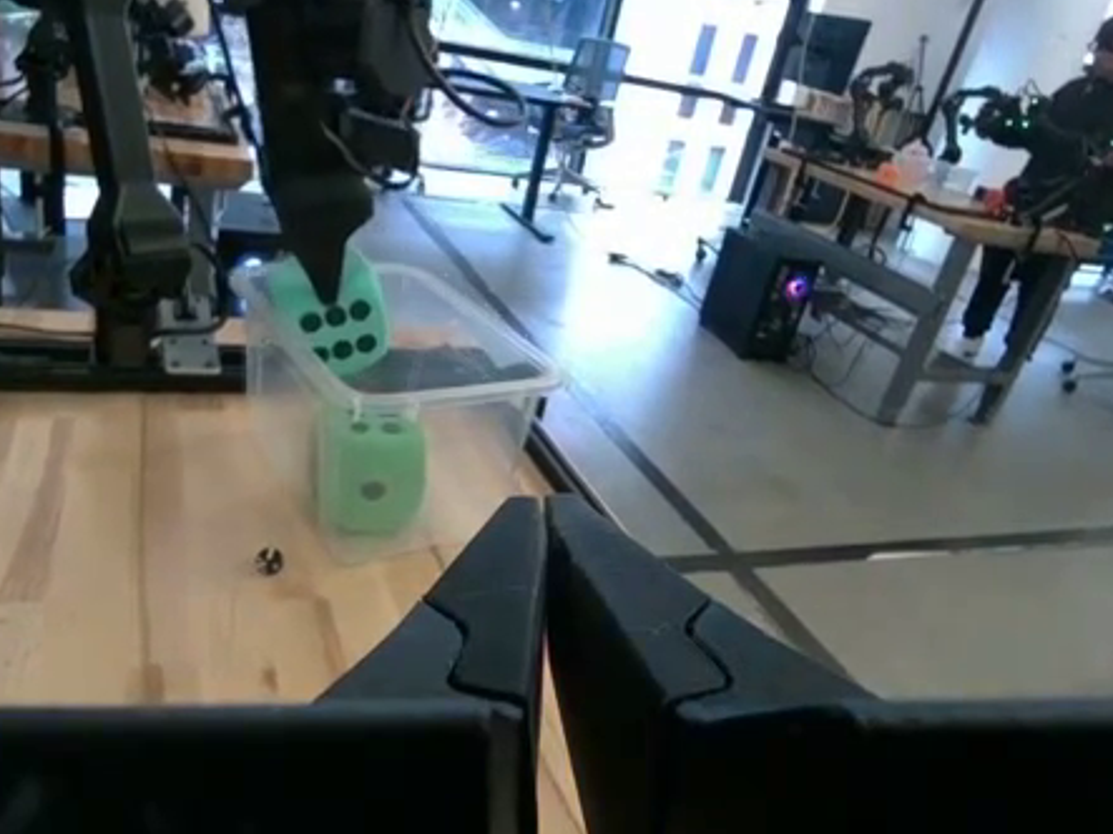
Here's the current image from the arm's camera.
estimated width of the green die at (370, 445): 7.5 cm.
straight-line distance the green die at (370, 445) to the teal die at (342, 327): 11.8 cm.
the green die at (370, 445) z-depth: 55.0 cm.
